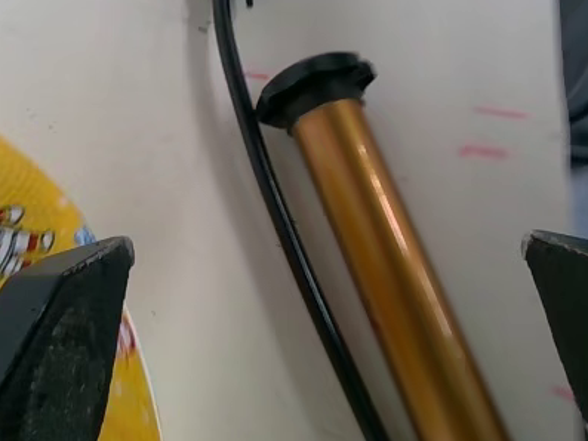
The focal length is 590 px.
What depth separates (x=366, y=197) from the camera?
0.20m

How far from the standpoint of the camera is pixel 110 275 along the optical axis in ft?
0.29

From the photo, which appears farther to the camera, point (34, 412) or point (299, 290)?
point (299, 290)

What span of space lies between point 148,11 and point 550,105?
6.65 inches

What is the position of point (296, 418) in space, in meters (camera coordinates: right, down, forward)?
(0.001, 0.064, 0.192)

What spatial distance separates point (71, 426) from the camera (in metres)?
0.07

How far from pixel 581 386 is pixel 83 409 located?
0.235ft

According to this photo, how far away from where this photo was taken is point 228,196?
0.700 feet

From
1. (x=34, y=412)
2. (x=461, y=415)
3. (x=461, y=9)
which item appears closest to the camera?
(x=34, y=412)

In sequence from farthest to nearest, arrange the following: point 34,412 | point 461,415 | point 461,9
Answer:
point 461,9 → point 461,415 → point 34,412

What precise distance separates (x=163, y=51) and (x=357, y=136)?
89 mm

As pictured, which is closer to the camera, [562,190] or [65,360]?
[65,360]

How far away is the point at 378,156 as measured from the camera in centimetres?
20.0

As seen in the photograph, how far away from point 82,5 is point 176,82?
0.05 metres

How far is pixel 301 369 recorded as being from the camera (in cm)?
19.6

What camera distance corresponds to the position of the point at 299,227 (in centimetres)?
21.1

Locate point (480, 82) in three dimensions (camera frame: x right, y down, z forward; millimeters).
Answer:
(76, -57, 238)

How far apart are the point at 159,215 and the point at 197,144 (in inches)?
1.22

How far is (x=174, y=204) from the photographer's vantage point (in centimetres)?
21.1

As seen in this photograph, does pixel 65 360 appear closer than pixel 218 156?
Yes

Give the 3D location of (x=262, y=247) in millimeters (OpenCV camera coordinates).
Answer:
(-11, 10, 208)

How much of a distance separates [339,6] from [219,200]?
0.325 ft

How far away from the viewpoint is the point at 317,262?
207 mm
